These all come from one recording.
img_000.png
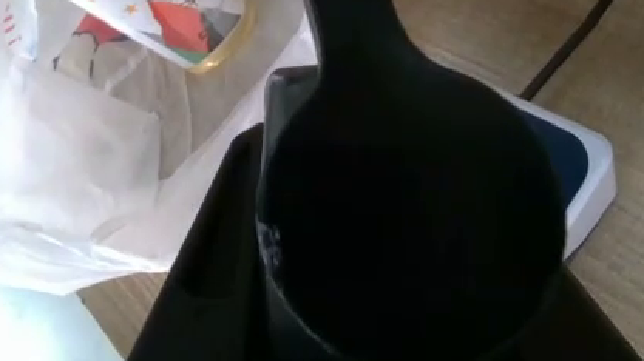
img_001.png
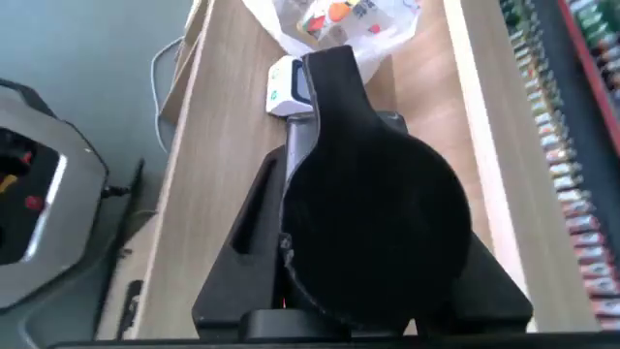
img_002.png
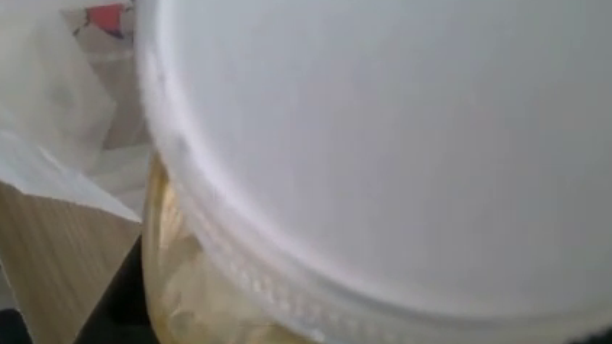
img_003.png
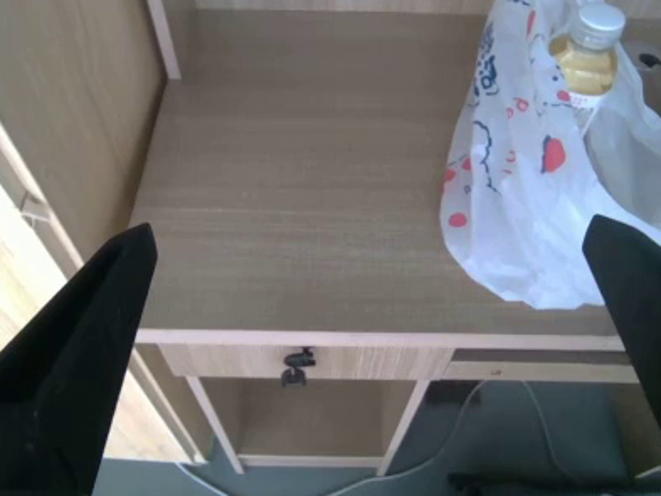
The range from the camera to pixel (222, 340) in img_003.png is 48.8 cm.
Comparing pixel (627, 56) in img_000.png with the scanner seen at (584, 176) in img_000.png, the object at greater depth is pixel (627, 56) in img_000.png.
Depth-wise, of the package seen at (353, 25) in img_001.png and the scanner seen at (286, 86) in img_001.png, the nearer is the scanner.
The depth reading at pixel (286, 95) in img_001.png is 50.4 cm.
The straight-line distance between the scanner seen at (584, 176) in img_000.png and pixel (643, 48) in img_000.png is 10.2 cm.
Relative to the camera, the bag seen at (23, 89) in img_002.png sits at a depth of 35.7 cm.
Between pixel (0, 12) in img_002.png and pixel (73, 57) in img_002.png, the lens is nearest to pixel (0, 12) in img_002.png.
